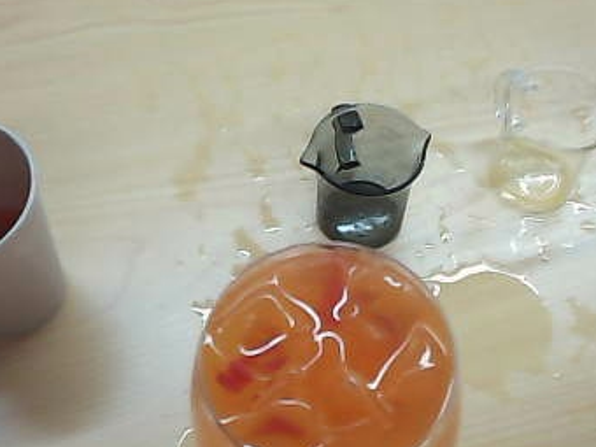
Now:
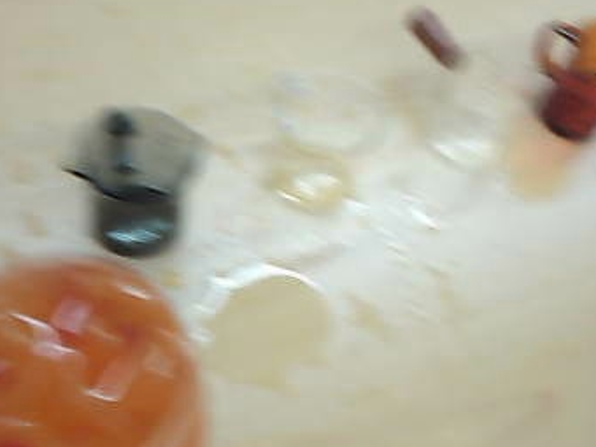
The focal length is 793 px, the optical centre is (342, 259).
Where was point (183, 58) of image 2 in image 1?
[408, 56]
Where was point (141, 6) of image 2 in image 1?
[369, 5]
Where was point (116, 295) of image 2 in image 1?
[383, 288]
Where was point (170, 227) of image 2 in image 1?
[390, 221]
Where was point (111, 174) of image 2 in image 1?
[338, 167]
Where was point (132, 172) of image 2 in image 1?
[357, 166]
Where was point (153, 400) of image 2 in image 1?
[417, 393]
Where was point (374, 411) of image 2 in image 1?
[594, 422]
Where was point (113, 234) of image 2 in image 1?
[339, 226]
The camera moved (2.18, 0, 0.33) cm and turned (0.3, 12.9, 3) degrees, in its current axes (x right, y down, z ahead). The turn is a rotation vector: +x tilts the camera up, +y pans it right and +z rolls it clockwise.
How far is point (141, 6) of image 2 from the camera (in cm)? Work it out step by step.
Match in image 1: (369, 5)
Lens distortion: small
With the camera's turn undone = (369, 5) rotated by (-0.3, -12.9, -3) degrees = (175, 8)
Disparity in x = 175 - 141 = 34 px
Pixels from centre = 175 - 342 = -167 px
Depth = (focal length * move right - pixels from centre * move ahead) / disparity = (793 * 2.18 - (-167) * 0.33) / 34 = (1728.74 - (-55.11)) / 34 = 1783.85 / 34 = 52.5 cm
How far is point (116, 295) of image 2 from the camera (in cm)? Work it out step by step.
Match in image 1: (383, 288)
Lens distortion: small
With the camera's turn undone = (383, 288) rotated by (-0.3, -12.9, -3) degrees = (205, 295)
Disparity in x = 205 - 116 = 89 px
Pixels from centre = 205 - 342 = -137 px
Depth = (focal length * move right - pixels from centre * move ahead) / disparity = (793 * 2.18 - (-137) * 0.33) / 89 = (1728.74 - (-45.21)) / 89 = 1773.95 / 89 = 19.9 cm
